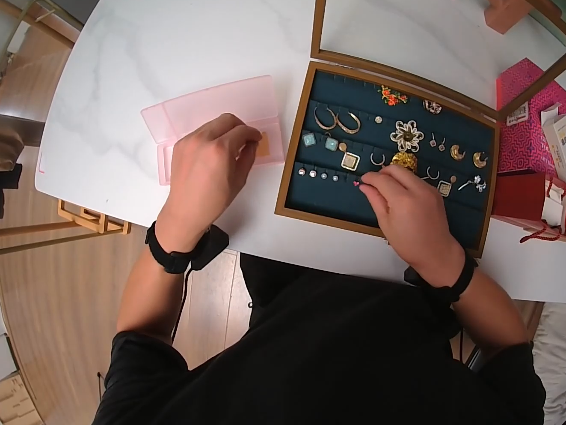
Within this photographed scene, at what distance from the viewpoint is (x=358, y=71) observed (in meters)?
0.360

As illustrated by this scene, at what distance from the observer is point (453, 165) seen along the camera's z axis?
354 millimetres

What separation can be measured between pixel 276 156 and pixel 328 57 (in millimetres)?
177

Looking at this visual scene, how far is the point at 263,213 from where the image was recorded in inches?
16.23

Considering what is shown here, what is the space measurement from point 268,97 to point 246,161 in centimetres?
10.8

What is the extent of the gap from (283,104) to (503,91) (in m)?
0.425

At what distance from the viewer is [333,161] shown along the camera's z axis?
0.376 meters

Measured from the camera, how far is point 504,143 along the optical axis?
12.73 inches

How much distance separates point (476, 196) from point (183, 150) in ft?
1.423

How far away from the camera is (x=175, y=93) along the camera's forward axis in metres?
0.406

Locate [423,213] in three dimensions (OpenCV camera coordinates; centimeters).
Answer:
(14.9, 0.0, 25.1)

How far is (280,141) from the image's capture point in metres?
0.398

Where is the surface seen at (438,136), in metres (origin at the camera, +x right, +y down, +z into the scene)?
(0.244, -0.123, 0.352)

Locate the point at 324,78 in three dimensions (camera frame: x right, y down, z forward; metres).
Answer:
(0.061, -0.207, 0.366)

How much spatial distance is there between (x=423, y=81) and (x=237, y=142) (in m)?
0.318

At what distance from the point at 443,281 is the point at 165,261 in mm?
333

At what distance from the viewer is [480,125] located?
0.340 m

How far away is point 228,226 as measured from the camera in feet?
1.353
